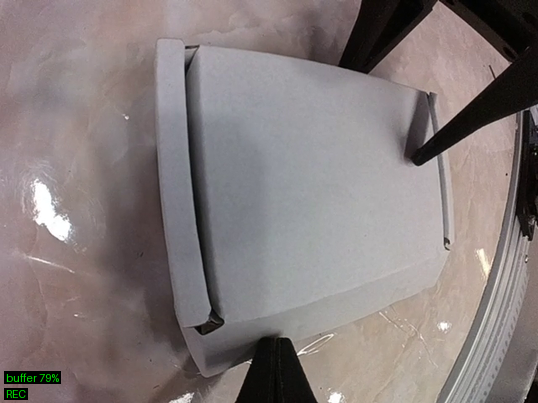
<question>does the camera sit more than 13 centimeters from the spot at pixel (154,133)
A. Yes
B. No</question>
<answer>B. No</answer>
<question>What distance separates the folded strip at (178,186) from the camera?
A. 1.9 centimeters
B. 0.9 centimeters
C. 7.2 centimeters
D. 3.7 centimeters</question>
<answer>C. 7.2 centimeters</answer>
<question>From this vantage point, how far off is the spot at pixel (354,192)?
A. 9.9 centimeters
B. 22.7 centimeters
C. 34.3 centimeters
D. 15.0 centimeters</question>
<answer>A. 9.9 centimeters</answer>
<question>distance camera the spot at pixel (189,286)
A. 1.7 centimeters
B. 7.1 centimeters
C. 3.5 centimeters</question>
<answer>B. 7.1 centimeters</answer>
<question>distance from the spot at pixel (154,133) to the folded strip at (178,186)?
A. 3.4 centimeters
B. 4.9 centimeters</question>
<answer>A. 3.4 centimeters</answer>
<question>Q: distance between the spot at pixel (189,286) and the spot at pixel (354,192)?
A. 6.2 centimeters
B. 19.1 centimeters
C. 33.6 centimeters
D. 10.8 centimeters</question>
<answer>A. 6.2 centimeters</answer>
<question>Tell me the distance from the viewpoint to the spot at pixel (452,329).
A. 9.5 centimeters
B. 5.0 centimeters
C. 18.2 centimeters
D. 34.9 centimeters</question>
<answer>C. 18.2 centimeters</answer>
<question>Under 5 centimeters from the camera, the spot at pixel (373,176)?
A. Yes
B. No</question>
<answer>B. No</answer>
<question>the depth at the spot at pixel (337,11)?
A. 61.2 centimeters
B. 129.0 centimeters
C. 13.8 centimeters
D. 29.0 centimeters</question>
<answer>C. 13.8 centimeters</answer>
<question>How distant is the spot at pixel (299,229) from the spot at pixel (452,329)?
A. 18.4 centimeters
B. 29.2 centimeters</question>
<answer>A. 18.4 centimeters</answer>
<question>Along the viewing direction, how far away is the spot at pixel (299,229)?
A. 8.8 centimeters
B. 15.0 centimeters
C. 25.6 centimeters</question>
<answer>A. 8.8 centimeters</answer>
